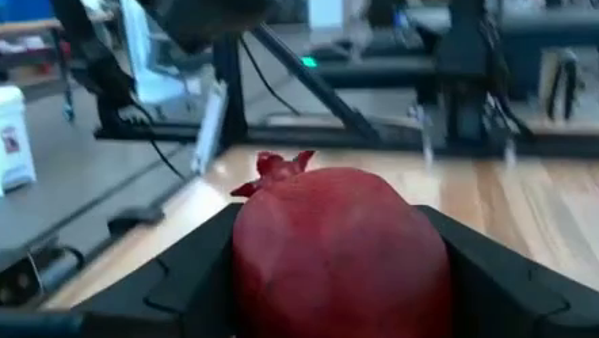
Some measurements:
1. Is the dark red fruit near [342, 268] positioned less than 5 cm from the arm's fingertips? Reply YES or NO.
YES
